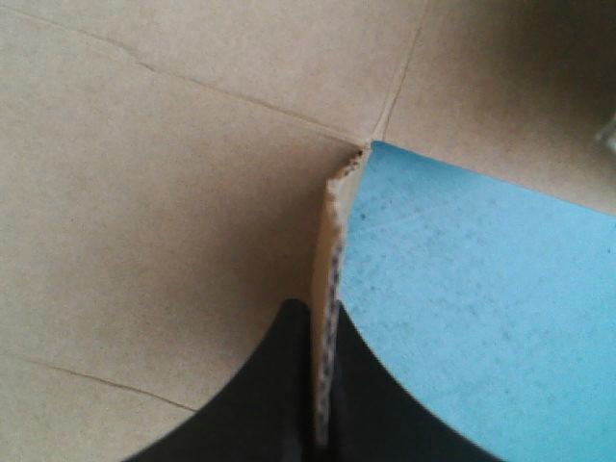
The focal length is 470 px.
**Question:** Check whether the surface at (139, 114) lies at a greater depth than the surface at (328, 303).
(1) No
(2) Yes
**Answer:** 2

**Question:** From where the camera is, is the surface at (238, 78) the more distant one compared to the surface at (499, 358)?
(1) No
(2) Yes
**Answer:** 1

**Question:** How far apart are the surface at (328, 303) and the surface at (499, 358) in real space, point to point?
(1) 44.1 centimeters
(2) 24.5 centimeters
(3) 13.7 centimeters
(4) 7.6 centimeters
**Answer:** 3

**Question:** Tell me the distance between the surface at (238, 78) and the surface at (139, 114).
(1) 2.3 centimeters
(2) 3.8 centimeters
**Answer:** 2

**Question:** What distance separates the surface at (130, 236) from the camera?
(1) 8.3 centimeters
(2) 18.1 centimeters
**Answer:** 2

**Question:** What is the depth value of the surface at (189, 150)?
(1) 17.9 centimeters
(2) 9.0 centimeters
**Answer:** 1

